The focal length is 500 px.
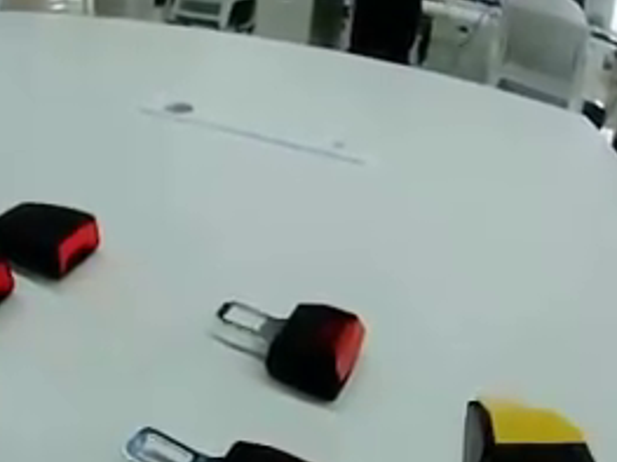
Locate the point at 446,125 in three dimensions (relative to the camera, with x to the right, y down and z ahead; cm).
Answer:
(22.9, -16.1, 76.9)

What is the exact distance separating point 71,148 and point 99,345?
30.2 centimetres

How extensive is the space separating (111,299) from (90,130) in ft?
1.029

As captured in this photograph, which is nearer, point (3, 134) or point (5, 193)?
point (5, 193)

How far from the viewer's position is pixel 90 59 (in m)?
0.832

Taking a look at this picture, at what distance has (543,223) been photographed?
20.71 inches

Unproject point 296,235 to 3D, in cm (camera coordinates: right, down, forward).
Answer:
(-1.0, 0.4, 42.4)

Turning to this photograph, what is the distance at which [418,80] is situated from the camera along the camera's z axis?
102.2 cm

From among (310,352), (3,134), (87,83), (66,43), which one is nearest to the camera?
(310,352)

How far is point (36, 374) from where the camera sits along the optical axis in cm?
24.4

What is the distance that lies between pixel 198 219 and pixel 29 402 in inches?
8.85

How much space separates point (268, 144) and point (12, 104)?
1.207 feet

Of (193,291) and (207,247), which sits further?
(207,247)

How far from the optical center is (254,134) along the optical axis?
604 mm

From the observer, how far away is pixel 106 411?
23.8 centimetres

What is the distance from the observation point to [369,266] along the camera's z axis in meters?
0.402

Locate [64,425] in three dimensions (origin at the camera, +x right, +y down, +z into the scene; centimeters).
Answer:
(-12.0, 10.5, 22.2)

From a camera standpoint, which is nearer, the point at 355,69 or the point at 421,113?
the point at 421,113

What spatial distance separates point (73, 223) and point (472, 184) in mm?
455

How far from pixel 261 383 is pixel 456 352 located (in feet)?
0.462

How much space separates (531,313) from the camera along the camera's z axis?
384mm

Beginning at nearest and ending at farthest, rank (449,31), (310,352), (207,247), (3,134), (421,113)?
(310,352)
(207,247)
(3,134)
(421,113)
(449,31)

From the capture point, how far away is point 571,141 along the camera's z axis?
847 mm
